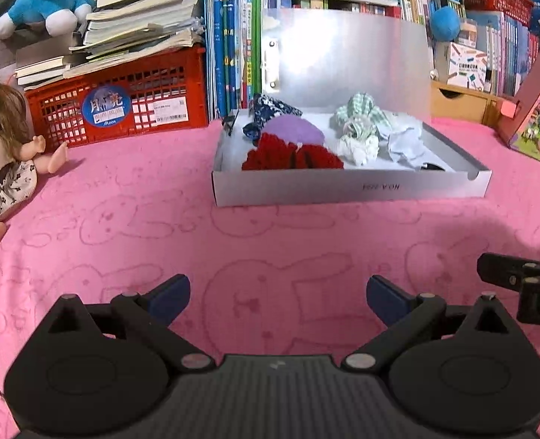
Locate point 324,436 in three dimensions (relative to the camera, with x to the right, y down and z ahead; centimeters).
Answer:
(0.9, 3.9, 3.8)

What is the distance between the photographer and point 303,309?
161 mm

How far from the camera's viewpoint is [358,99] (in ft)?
1.154

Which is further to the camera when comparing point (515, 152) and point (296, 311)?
point (515, 152)

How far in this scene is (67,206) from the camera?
0.260 m

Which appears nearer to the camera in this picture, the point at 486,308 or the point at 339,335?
the point at 486,308

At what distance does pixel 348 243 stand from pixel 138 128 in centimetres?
41.8

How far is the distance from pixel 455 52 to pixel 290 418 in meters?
0.654

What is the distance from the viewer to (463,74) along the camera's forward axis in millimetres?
434

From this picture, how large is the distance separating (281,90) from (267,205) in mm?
270

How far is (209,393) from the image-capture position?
0.049 m

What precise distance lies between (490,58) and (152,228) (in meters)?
0.735

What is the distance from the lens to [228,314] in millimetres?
159

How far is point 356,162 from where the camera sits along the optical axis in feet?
1.009

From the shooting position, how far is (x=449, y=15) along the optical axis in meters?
0.366

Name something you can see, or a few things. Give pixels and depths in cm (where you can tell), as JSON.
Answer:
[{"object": "red crate", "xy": [118, 101], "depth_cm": 41.0}, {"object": "shallow white box", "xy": [350, 193], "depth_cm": 24.0}, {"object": "green checked cloth", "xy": [358, 114], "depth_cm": 34.6}, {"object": "purple cloth", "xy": [298, 129], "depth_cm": 31.6}, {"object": "dark blue patterned cloth", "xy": [270, 108], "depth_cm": 36.3}, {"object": "doll", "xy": [2, 153]}]

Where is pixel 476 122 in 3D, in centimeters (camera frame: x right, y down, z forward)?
(47.4, -22.1, 48.6)
